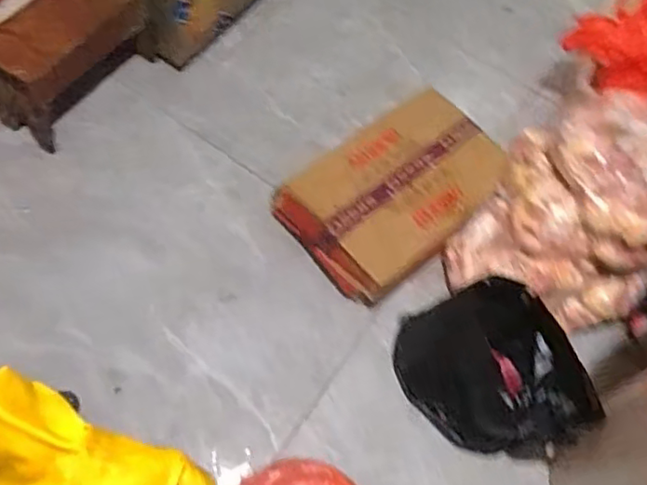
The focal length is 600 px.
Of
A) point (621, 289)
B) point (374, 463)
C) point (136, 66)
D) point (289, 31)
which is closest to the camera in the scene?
point (374, 463)

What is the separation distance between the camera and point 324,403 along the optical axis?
4.801ft

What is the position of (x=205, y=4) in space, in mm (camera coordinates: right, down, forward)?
(-376, -758, 1910)

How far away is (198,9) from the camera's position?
6.274ft

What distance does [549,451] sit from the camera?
4.524 ft

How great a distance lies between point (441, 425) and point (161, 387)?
0.674m

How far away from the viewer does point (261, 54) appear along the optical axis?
7.033ft

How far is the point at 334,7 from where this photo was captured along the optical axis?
2152mm

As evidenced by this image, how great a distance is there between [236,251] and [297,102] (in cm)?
52.8

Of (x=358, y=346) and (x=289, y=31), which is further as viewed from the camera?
(x=289, y=31)

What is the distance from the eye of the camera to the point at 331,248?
61.08 inches

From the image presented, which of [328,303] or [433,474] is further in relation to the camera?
[328,303]

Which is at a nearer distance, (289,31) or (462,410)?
(462,410)

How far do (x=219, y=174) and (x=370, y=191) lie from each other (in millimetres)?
461

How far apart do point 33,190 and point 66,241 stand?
0.193 meters

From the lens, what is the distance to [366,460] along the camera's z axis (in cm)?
140.1

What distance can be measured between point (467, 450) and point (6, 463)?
3.913 ft

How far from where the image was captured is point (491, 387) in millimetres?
1412

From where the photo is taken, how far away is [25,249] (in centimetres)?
156.4

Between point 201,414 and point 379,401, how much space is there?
42.4 cm

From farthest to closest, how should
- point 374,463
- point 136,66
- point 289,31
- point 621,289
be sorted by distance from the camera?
point 289,31, point 136,66, point 621,289, point 374,463

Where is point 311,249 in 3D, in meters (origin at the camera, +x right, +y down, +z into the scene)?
(-0.032, 0.020, 1.593)

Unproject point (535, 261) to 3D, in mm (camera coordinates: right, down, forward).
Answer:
(533, 47, 1524)
